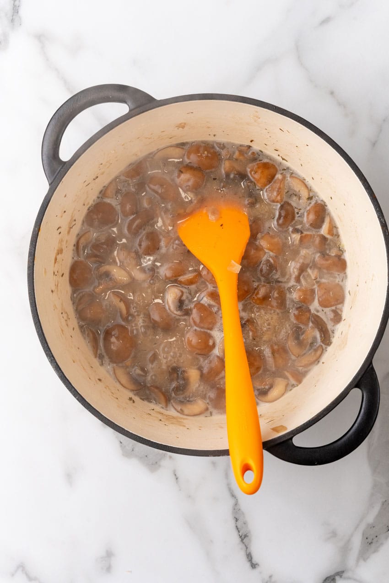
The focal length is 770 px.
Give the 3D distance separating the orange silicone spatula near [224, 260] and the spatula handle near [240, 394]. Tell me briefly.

Best guess: 11.5 cm.

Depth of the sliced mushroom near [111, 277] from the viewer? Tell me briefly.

68.5 cm.

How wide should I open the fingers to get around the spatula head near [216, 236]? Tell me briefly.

Around 5.8 cm, I'd say.

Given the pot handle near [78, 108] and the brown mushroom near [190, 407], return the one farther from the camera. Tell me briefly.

Farther: the brown mushroom

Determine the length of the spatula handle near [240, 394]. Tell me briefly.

Around 17.8 cm, longest side.

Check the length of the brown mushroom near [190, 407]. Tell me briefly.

My estimate is 3.1 cm.

